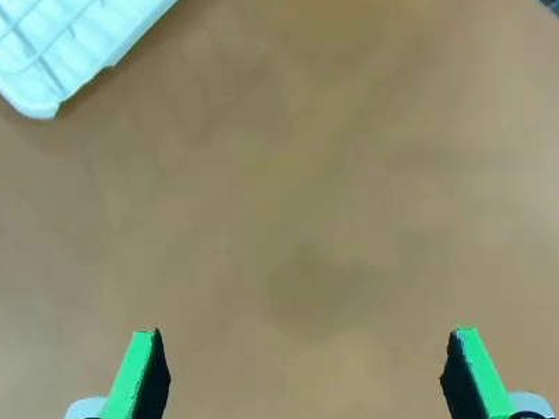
[request] Find the depth of the spot at pixel 359,129. (in cm) Roughly is fine. Tell me briefly.
[reply] About 32 cm.
[request] Please give distance of the spot at pixel 84,229 from the spot at pixel 371,148. (in cm) Roughly is fine. Tell me briefly.
[reply] I'd say 19 cm.
[request] Give the depth of the spot at pixel 84,229 relative to the camera. (in cm) Roughly is fine. Tell me briefly.
[reply] Somewhere near 30 cm.
[request] what depth is the spot at pixel 371,148 at
(in cm) Roughly is fine. Tell me briefly.
[reply] Its depth is about 32 cm.
[request] In this picture, how far from the camera is the spot at pixel 83,63, in cm? Roughly is fine. Tell me briefly.
[reply] I'd estimate 30 cm.
[request] Estimate the true distance between the spot at pixel 357,0 and the spot at pixel 298,31. (in cm) Roughly is fine. Tell me briefly.
[reply] I'd say 5 cm.
[request] Find the distance between the spot at pixel 298,31 and the camera. (in cm) Roughly is fine. Tell me briefly.
[reply] That's 32 cm.
[request] Report the point-to-point distance between the spot at pixel 359,129 and the spot at pixel 83,63. (in cm) Roughly is fine. Tell me briefly.
[reply] About 19 cm, straight-line.
